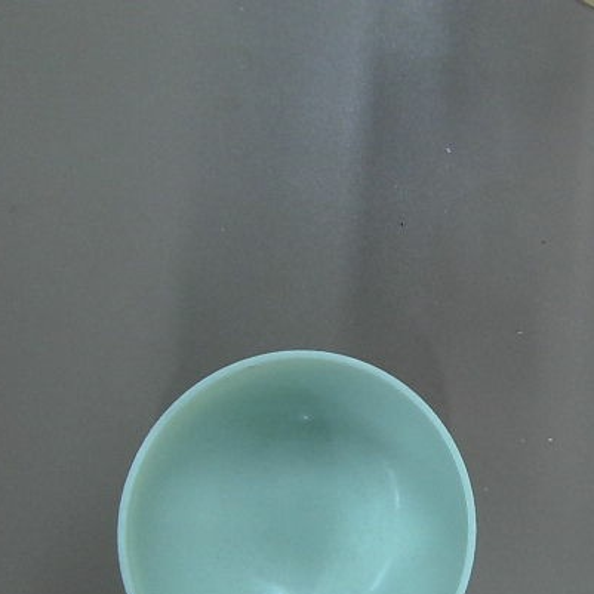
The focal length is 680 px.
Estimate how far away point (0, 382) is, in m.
0.313
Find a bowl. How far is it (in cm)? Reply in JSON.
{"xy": [298, 525], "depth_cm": 31.0}
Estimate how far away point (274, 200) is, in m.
0.330
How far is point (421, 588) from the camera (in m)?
0.281
